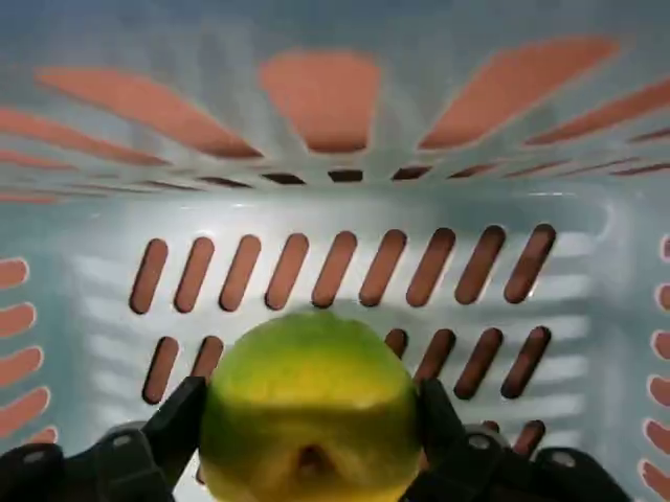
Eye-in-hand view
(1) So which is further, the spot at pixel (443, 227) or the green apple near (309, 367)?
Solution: The spot at pixel (443, 227)
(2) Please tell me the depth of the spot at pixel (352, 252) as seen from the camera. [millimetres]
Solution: 184 mm
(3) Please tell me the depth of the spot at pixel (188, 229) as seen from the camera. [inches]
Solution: 7.3 in
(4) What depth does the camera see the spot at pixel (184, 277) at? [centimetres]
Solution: 18.9 cm
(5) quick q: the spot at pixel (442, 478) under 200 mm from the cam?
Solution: Yes
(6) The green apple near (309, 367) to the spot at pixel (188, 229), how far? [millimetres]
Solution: 95 mm
